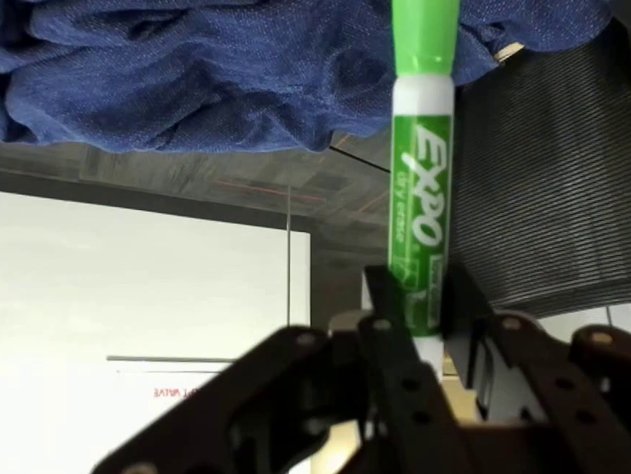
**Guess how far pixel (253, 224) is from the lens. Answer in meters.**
3.20 m.

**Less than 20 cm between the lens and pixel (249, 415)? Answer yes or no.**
Yes.

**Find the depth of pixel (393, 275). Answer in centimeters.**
16 cm.

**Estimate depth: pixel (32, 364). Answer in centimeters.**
245 cm.

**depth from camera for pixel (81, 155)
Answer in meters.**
2.60 m.

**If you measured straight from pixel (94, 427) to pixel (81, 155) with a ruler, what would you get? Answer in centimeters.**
129 cm.

